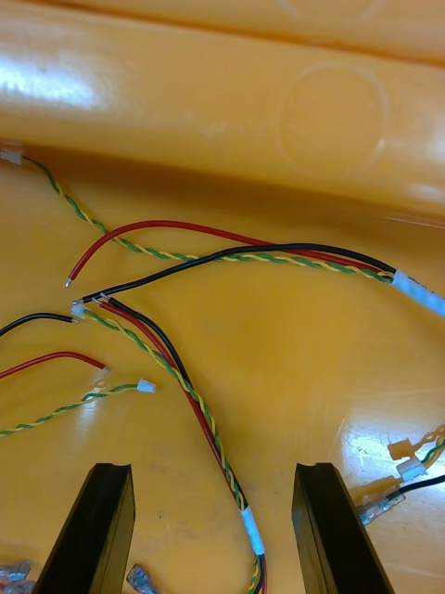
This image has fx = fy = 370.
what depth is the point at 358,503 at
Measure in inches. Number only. 5.4
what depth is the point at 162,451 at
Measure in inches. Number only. 5.5
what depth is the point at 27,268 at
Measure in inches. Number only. 4.8
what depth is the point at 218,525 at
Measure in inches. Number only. 5.9
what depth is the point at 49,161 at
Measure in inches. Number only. 4.3
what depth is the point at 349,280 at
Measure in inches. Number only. 4.4
